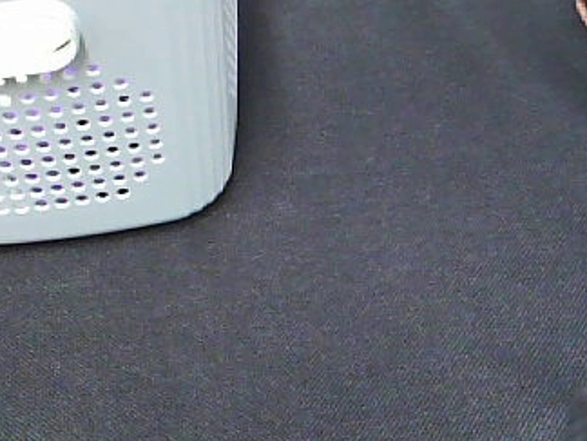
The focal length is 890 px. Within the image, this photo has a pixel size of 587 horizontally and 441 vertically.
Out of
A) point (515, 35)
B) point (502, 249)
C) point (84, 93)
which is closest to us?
point (84, 93)

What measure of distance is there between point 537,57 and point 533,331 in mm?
175

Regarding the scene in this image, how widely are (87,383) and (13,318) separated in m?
0.052

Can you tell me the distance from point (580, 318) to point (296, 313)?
0.119 meters

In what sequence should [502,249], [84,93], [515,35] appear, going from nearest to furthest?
[84,93] → [502,249] → [515,35]

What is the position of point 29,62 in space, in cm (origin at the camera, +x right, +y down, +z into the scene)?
(-9.9, -5.9, 32.9)

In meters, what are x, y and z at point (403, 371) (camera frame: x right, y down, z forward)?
(0.045, 0.062, 0.375)

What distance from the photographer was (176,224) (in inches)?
16.83

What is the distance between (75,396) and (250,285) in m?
0.091

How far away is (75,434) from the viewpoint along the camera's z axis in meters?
0.358

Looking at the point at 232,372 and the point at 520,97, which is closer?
the point at 232,372

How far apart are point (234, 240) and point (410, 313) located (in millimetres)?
88

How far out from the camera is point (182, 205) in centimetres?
41.6

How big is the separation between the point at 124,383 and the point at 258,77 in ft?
0.647

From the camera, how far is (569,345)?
0.383 meters

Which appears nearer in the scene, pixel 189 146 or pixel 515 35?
pixel 189 146

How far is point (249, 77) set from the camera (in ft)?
1.616

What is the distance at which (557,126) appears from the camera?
46.4cm

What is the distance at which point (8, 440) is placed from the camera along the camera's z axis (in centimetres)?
35.7

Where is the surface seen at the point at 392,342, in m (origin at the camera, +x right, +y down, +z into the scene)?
(0.041, 0.051, 0.384)

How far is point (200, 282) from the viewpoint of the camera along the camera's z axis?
15.98 inches

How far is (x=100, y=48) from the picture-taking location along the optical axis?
0.330 m

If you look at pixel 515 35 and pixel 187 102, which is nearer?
pixel 187 102
